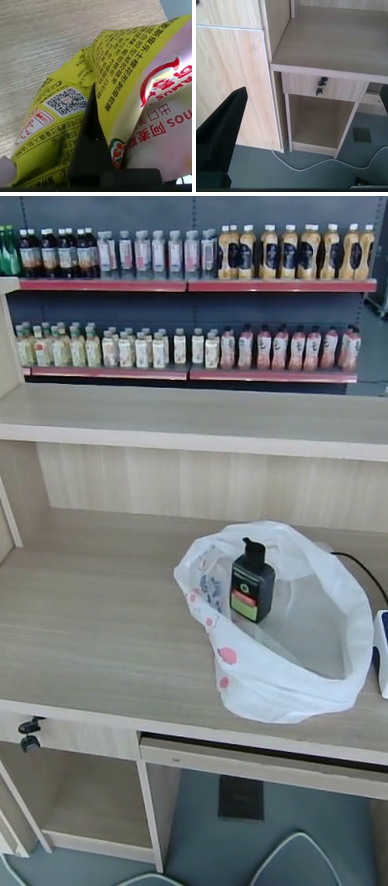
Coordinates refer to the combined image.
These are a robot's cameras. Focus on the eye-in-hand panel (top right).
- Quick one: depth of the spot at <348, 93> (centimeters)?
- 60.5 centimeters.
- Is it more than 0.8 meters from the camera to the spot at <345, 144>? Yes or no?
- Yes.
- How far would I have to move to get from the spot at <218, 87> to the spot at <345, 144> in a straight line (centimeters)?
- 81.1 centimeters.
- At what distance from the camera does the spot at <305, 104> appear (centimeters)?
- 112.5 centimeters.
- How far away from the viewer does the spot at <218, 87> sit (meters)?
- 0.669 meters.
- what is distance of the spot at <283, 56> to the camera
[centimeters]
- 57.7 centimeters.
